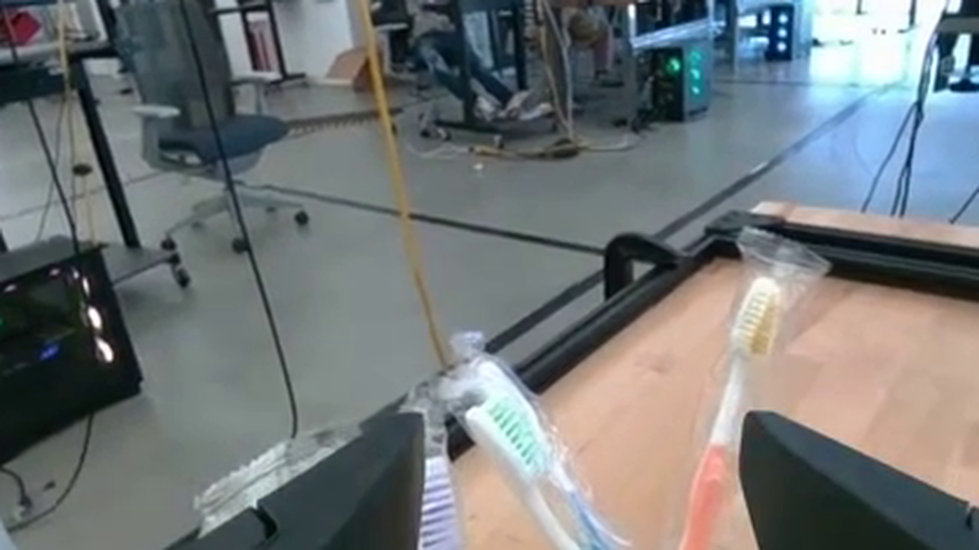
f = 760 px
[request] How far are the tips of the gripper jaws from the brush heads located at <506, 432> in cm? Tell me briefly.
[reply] About 11.0 cm.
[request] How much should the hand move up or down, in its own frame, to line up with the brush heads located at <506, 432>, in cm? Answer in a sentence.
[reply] It's 5.3 cm down.
